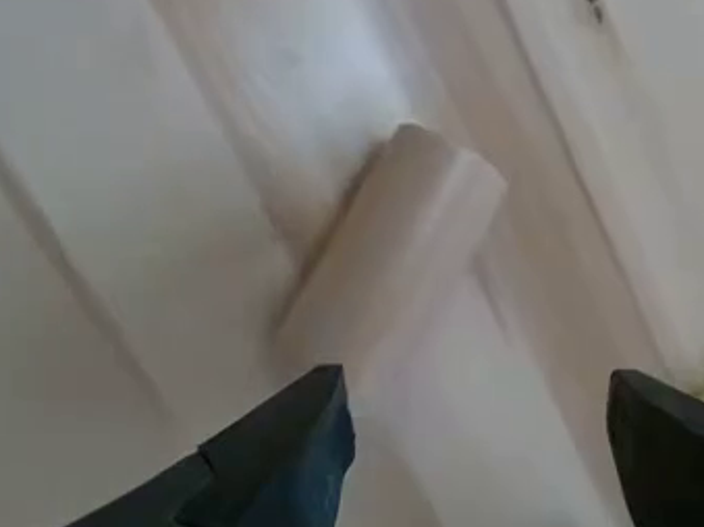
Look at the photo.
Give the depth of the surface at x=277, y=227 relative to the camera.
A. 31.1 cm
B. 16.5 cm
C. 4.6 cm
D. 8.7 cm
Answer: B. 16.5 cm
What's the depth to the surface at x=493, y=152?
A. 64.8 cm
B. 33.5 cm
C. 17.3 cm
D. 9.0 cm
Answer: C. 17.3 cm
How far back from the lens is the tan cylinder at x=391, y=250?
A. 15.5 cm
B. 10.4 cm
Answer: A. 15.5 cm
